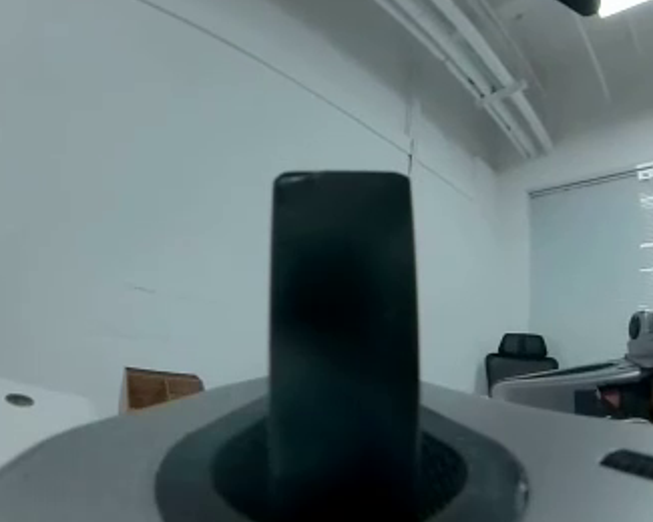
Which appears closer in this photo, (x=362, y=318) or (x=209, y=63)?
(x=362, y=318)

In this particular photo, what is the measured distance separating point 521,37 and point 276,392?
11.342 ft

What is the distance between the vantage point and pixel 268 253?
121.7 cm

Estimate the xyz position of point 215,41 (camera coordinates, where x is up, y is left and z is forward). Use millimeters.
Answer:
(964, 500, 1089)

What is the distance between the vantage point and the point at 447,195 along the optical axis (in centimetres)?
208.6

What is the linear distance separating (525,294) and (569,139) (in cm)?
147.5

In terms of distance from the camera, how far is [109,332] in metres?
0.86

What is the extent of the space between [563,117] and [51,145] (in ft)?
11.89

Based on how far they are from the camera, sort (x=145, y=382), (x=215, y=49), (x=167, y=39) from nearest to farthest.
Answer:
(x=145, y=382) → (x=167, y=39) → (x=215, y=49)

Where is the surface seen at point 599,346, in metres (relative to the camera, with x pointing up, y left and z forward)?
(-0.694, -1.995, 1.780)

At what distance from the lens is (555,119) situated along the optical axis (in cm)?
228.4

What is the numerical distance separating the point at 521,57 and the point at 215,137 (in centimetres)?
243.9

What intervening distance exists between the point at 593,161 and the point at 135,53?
322.6cm

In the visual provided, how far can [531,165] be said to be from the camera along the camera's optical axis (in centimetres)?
243.0

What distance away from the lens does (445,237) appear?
6.601 ft

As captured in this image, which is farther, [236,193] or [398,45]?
[398,45]

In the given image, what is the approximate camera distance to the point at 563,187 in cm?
217.3

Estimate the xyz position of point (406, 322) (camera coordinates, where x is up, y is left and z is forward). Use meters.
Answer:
(-0.013, -0.017, 0.064)

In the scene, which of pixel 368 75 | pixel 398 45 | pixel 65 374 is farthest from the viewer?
pixel 398 45

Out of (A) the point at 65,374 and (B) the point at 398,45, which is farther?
(B) the point at 398,45

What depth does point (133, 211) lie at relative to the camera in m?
0.92

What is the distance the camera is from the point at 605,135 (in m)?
1.92

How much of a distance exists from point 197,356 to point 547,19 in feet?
11.62
